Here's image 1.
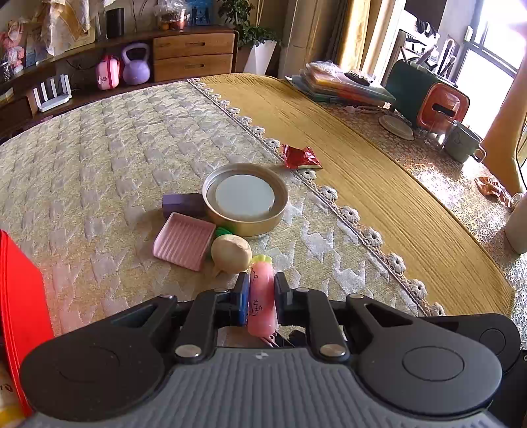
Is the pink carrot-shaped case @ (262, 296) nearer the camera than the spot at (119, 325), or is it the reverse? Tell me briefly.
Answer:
Going with the spot at (119, 325).
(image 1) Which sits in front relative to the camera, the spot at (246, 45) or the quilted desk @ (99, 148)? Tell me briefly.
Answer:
The quilted desk @ (99, 148) is nearer.
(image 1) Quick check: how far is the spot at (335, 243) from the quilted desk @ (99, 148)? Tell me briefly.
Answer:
Estimated: 12.3 inches.
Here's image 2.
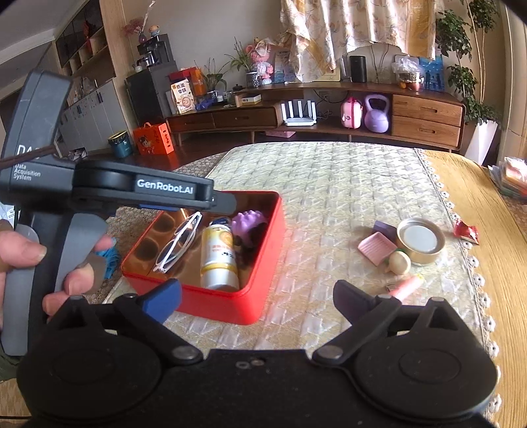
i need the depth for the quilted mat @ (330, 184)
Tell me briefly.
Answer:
Somewhere near 18.2 inches.
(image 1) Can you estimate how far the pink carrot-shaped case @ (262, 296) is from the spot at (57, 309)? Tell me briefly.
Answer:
Just about 6.6 inches.
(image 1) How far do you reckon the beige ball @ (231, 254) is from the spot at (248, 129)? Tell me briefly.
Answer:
~8.4 inches
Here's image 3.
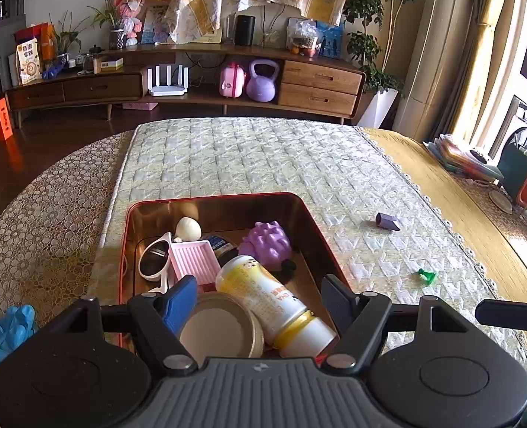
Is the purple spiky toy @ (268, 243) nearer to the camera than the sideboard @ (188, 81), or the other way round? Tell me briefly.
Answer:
The purple spiky toy, I think.
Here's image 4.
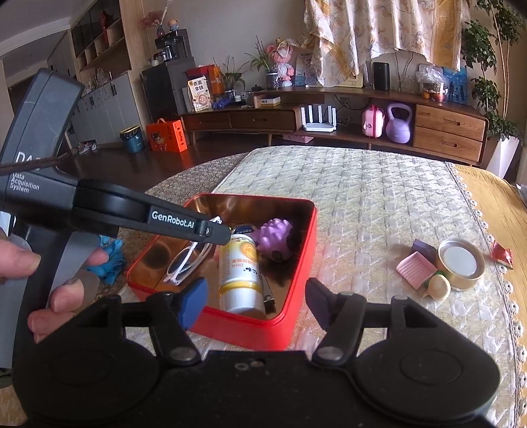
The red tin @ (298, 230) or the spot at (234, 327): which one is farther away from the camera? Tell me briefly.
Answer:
the red tin @ (298, 230)
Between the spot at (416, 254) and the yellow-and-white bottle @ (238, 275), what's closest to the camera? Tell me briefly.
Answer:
Closer: the yellow-and-white bottle @ (238, 275)
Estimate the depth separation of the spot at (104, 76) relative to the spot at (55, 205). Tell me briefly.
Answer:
It's 100.9 inches farther away.
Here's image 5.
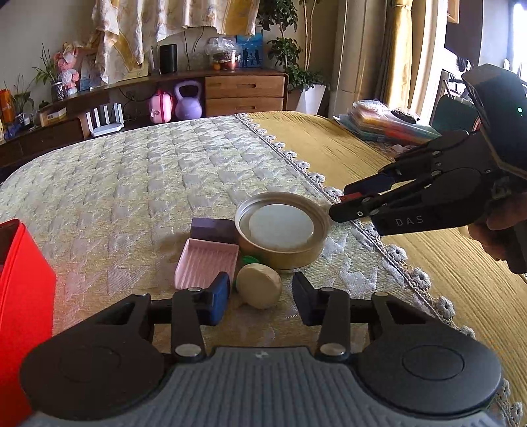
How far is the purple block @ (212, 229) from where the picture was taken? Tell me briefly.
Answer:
Maybe 7.8 inches.
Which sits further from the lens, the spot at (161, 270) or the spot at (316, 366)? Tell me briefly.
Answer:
the spot at (161, 270)
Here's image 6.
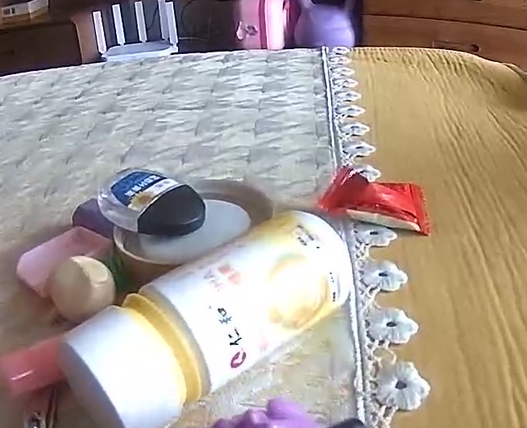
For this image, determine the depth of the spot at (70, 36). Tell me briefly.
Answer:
The depth is 68.6 inches.
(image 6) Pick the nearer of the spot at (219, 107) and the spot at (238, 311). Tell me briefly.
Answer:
The closer one is the spot at (238, 311).
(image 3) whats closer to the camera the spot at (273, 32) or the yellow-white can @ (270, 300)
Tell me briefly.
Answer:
The yellow-white can @ (270, 300) is the nearer one.
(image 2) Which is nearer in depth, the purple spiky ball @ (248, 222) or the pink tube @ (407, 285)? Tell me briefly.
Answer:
The pink tube is closer.
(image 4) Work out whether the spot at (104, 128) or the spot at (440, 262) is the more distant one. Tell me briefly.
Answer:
The spot at (104, 128) sits farther back.
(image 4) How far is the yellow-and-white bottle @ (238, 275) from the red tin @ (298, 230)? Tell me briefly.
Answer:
Just about 4.1 inches.
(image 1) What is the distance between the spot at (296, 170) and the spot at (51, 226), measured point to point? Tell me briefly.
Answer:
They're about 11.1 inches apart.
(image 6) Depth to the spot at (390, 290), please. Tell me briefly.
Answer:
Around 10.4 inches.
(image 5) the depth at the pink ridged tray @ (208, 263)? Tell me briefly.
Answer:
I'd say 7.0 inches.
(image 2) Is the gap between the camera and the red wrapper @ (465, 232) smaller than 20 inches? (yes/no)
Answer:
Yes.
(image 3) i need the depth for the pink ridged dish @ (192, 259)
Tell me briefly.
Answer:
It's about 9.9 inches away.
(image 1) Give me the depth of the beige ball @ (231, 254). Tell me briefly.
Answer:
Somewhere near 6.9 inches.
